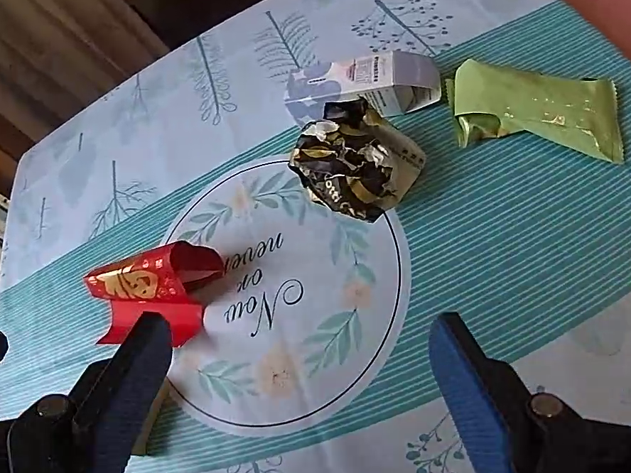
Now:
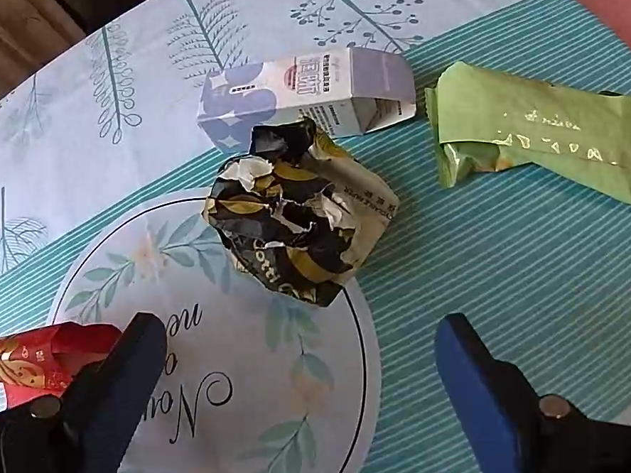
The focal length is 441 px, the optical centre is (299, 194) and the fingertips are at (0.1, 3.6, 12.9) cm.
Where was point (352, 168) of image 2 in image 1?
[392, 132]
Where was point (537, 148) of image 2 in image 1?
[528, 119]
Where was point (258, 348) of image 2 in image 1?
[323, 261]
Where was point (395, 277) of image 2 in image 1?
[423, 209]
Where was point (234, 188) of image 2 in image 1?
[311, 141]
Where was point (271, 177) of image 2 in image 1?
[337, 133]
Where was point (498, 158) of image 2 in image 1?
[499, 127]
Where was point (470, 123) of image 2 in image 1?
[476, 101]
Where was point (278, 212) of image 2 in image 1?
[341, 156]
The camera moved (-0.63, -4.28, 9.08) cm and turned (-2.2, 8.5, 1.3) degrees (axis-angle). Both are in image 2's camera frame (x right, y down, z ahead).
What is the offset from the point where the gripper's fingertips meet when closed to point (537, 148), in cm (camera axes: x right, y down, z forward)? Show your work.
Same point in image 1: (528, 119)
Lens distortion: large, but it has little effect on this depth
Corrected for the turn = (528, 119) rotated by (2.2, -8.5, -1.3) degrees = (450, 102)
Disparity in x = 450 - 537 = -87 px
Pixels from centre = 450 - 299 = 151 px
Depth = (focal length * move right - pixels from centre * move ahead) / disparity = (441 * (-0.63) - 151 * 9.08) / (-87) = (-277.83 - 1371.08) / (-87) = -1648.91 / (-87) = 19.0 cm
Right of the camera: about 11.6 cm
Down from the camera: about -2.2 cm
From the fingertips = (right, down, depth) - fingertips = (11.6, -2.2, 19.0) - (0.1, 3.6, 12.9) = (11.5, -5.8, 6.1) cm
Between the fingers? no
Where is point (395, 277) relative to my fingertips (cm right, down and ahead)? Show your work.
Same point in image 1: (423, 209)
Lens distortion: small
Corrected for the turn = (423, 209) rotated by (2.2, -8.5, -1.3) degrees = (355, 190)
Disparity in y = 190 - 277 = -87 px
Pixels from centre = 190 - 194 = -4 px
Depth = (focal length * move down - pixels from centre * move ahead) / disparity = (441 * (-4.28) - (-4) * 9.08) / (-87) = (-1887.48 - (-36.32)) / (-87) = -1851.16 / (-87) = 21.3 cm
Right of the camera: about 4.8 cm
Down from the camera: about 4.1 cm
From the fingertips = (right, down, depth) - fingertips = (4.8, 4.1, 21.3) - (0.1, 3.6, 12.9) = (4.7, 0.5, 8.4) cm
Between the fingers? no
